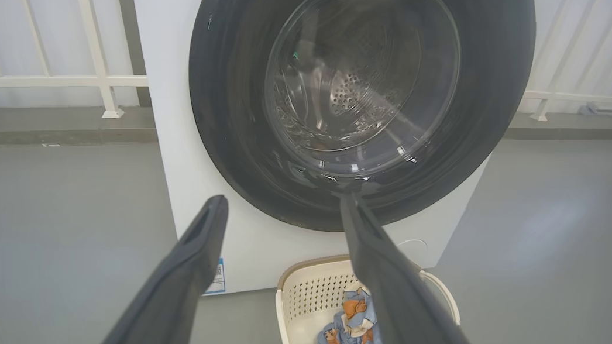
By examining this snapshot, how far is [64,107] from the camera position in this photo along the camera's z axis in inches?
44.88

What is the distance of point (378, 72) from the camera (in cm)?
46.5

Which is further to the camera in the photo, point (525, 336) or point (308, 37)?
point (525, 336)

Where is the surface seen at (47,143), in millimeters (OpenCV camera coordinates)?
(-993, -106, 1036)

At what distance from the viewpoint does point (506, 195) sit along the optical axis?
3.463 ft

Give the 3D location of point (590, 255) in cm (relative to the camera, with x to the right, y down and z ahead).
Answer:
(79.8, 23.6, 82.7)

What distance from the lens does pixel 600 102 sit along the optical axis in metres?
1.505

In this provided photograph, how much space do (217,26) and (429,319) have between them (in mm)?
326

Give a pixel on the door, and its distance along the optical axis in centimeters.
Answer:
[222, 123], 36.3 centimeters

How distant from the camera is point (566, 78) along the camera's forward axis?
4.618 ft

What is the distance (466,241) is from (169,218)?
2.689 feet

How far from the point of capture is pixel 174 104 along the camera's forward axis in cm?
36.2

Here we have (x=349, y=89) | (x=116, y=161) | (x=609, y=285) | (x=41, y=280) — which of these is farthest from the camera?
(x=116, y=161)

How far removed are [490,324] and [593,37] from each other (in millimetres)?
1508

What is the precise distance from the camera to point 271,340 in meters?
0.557

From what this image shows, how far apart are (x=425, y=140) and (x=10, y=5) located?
1332mm

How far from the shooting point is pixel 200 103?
0.343 metres
